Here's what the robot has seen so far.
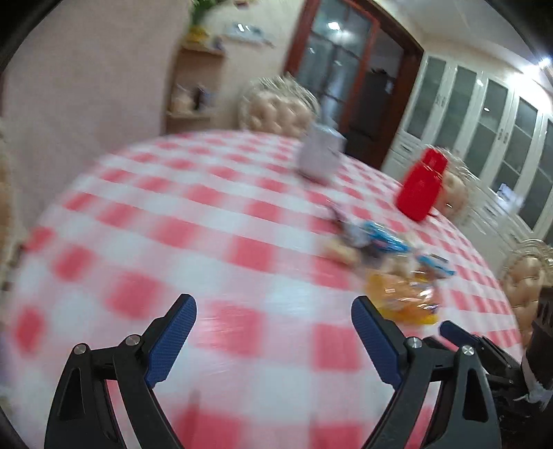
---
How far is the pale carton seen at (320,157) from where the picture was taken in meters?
0.483
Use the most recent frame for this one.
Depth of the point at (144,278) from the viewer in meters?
0.197
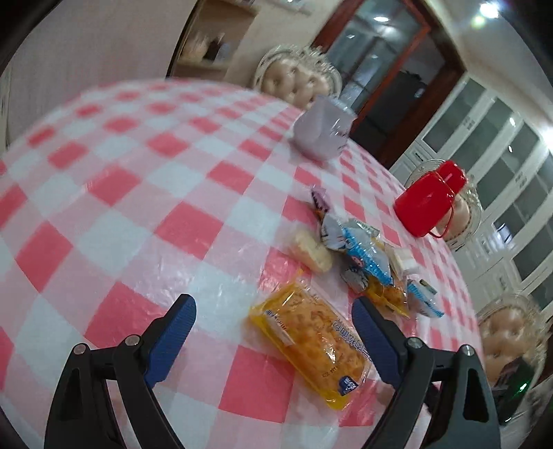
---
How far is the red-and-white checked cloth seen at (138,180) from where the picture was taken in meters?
0.195
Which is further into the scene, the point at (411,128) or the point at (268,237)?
point at (411,128)
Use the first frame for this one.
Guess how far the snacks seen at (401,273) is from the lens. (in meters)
0.249
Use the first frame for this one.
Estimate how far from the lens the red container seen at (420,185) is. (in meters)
0.505
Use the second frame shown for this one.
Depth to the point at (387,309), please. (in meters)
0.250
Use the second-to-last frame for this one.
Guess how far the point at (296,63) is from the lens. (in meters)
1.089
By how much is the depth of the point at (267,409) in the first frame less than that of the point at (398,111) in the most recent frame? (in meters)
1.679
